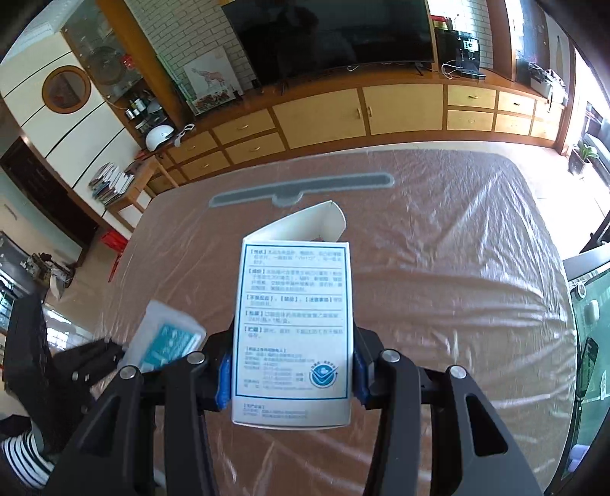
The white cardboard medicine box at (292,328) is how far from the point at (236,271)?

18.2 cm.

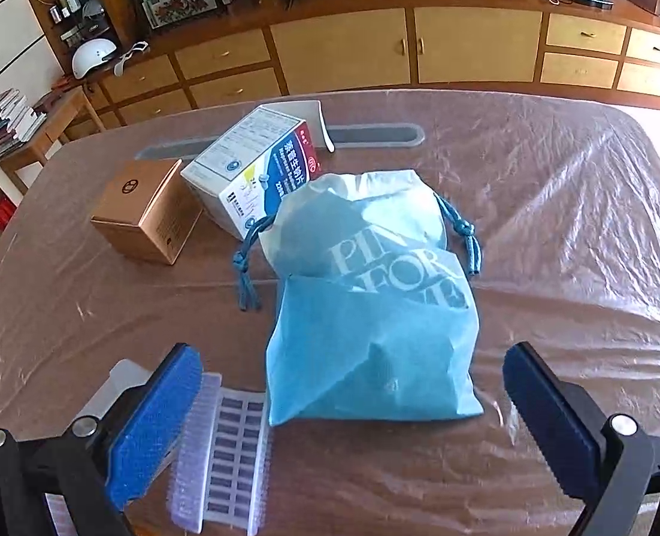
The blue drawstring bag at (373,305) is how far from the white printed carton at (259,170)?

12.2 cm.

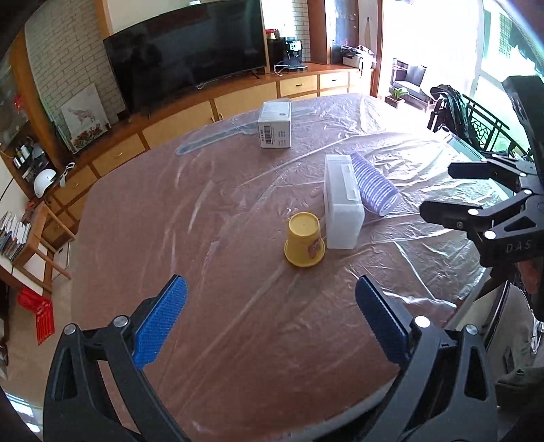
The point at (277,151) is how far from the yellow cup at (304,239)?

17.6 cm.

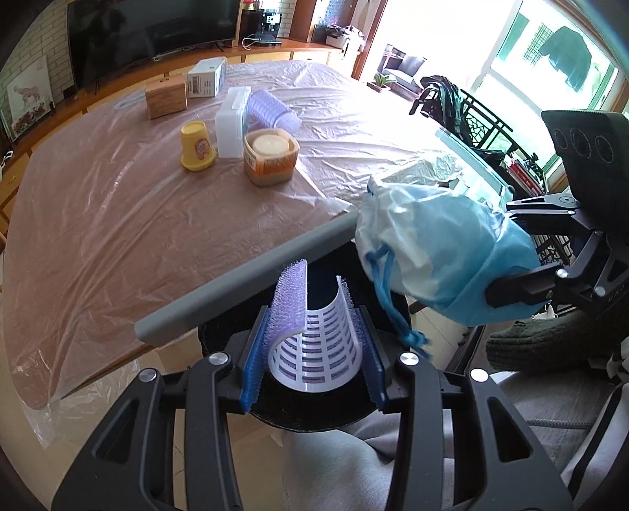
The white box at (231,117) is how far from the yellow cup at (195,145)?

4.1 cm.

